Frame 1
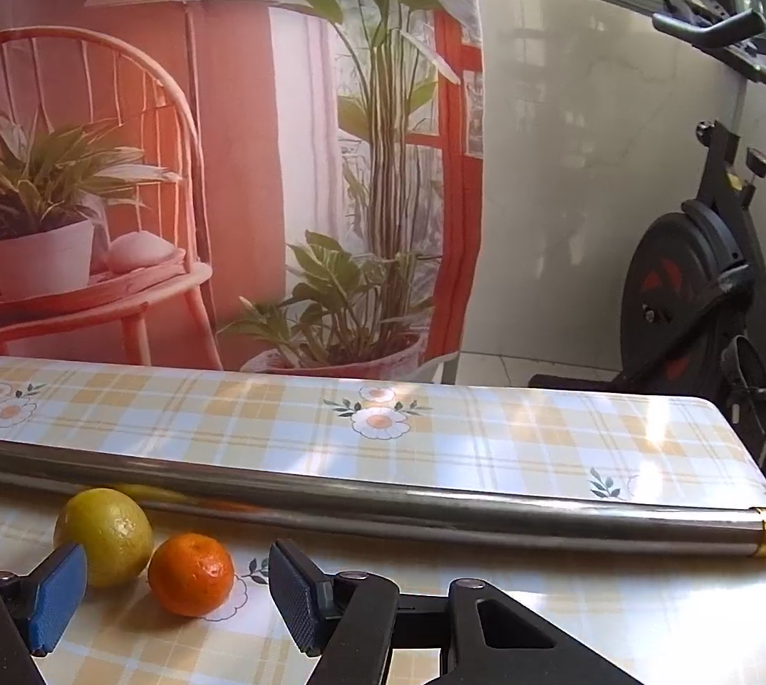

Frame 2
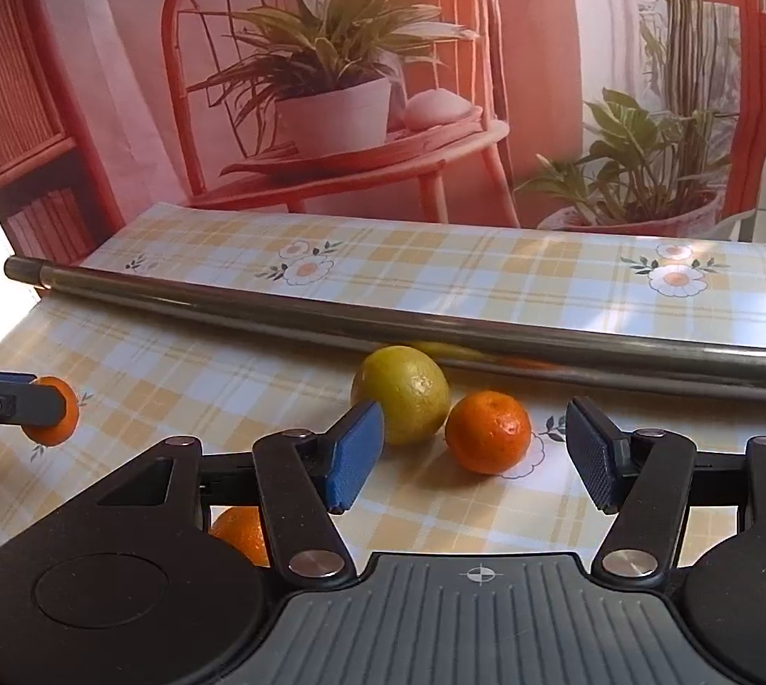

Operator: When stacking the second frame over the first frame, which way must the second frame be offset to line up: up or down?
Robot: down
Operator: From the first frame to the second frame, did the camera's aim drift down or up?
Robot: down
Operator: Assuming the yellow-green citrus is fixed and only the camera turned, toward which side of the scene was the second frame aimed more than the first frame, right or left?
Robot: left
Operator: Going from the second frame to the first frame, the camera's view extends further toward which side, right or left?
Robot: right
